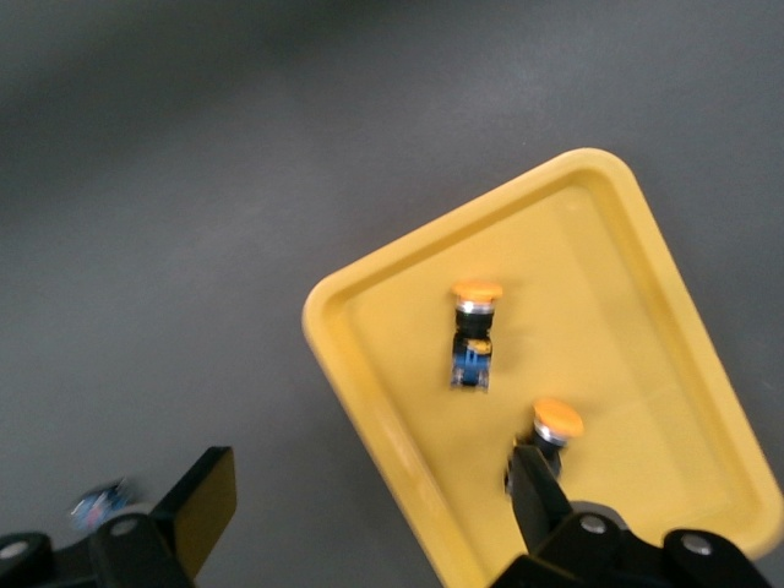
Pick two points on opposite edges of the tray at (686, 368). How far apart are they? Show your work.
Actual size ≈ 26.6 cm
Edge pixels: (391, 490), (706, 332)
Size in the image = √((706 - 391)² + (490 - 332)²) = 352 px
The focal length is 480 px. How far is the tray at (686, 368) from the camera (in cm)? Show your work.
Distance = focal length · actual size / size in the image = 480 · 26.6 / 352 = 36.3 cm
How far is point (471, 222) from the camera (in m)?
0.347
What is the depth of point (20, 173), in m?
0.421
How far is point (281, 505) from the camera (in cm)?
43.8
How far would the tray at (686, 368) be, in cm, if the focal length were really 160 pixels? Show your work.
Distance = focal length · actual size / size in the image = 160 · 26.6 / 352 = 12.1 cm
